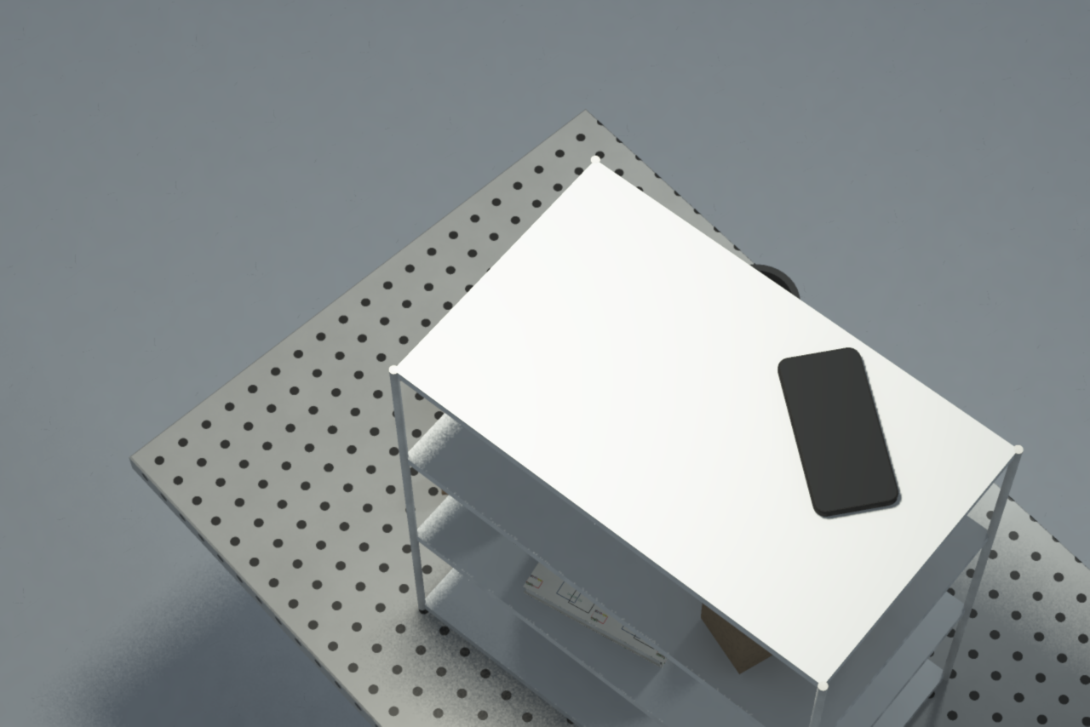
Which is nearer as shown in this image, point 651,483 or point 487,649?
point 651,483

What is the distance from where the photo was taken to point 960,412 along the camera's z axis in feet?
7.622

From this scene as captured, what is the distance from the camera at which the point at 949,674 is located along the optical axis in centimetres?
274.1

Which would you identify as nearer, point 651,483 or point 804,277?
point 651,483

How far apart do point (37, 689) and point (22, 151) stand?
0.873 m

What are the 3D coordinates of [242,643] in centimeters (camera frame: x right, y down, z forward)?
(-41.3, 38.2, 373.7)

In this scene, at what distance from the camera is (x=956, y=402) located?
153.70 inches

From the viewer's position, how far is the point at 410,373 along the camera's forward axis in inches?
92.35

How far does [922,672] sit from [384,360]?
661 mm

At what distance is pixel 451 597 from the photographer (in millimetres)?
2790

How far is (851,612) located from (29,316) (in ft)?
6.667

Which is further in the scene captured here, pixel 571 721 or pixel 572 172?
pixel 572 172

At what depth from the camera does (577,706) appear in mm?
2732

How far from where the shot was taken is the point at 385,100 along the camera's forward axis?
13.641 feet

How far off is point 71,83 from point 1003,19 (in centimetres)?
143.4

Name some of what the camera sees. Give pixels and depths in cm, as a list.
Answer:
- phone (837, 432): 230.6 cm

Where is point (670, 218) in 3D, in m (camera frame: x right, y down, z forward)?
(0.111, -0.128, 2.417)

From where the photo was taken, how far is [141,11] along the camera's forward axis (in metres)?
4.241
